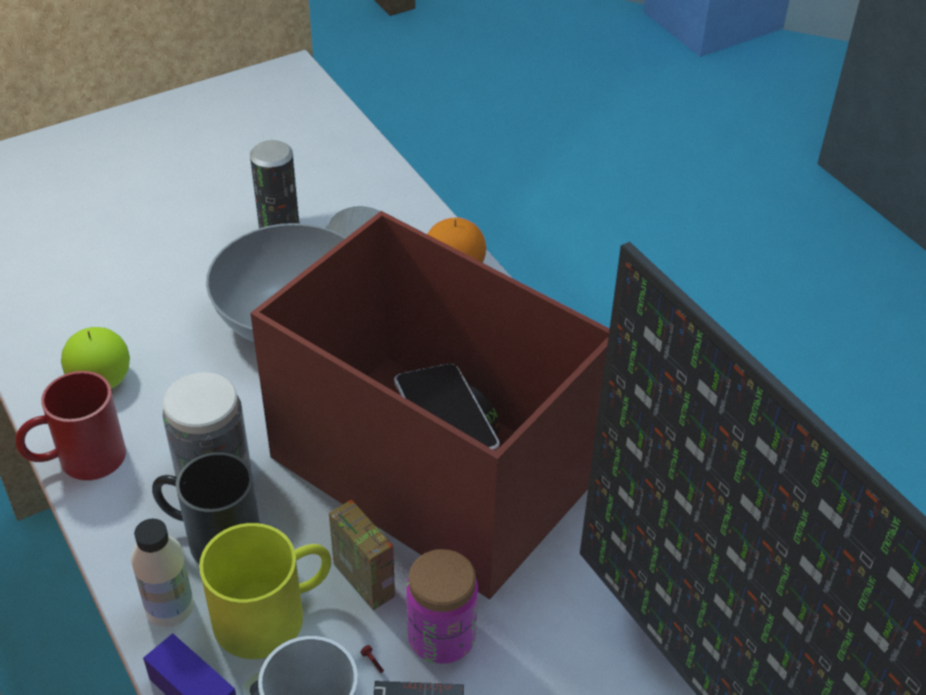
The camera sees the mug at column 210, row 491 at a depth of four feet.
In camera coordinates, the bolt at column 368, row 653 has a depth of four feet.
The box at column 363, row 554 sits four feet from the camera.
